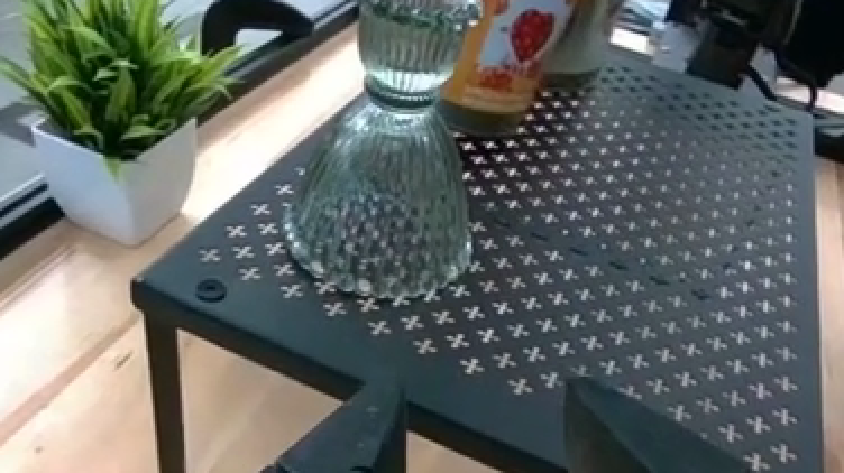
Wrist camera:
In the gripper's frame of reference, is the small green potted plant up or down from the jaws' axis, and how much? (Unit: cm) Roughly is fine. Answer in a sentence.
In the eye-in-hand camera, the up/down gap between the gripper's aim and the small green potted plant is 3cm up.
How far does the TCP still need to travel forward to reach the level of the small green potted plant? (Unit: cm) Roughly is fine. Answer in a sentence.
Measured along the approach axis, the fingertips are short of the small green potted plant by 29cm.
What side-to-side motion aligns the claw with the small green potted plant? (Unit: cm) Roughly is fine. Answer in a sentence.
I need to move sideways to line up with the small green potted plant, and the move is 16cm left.
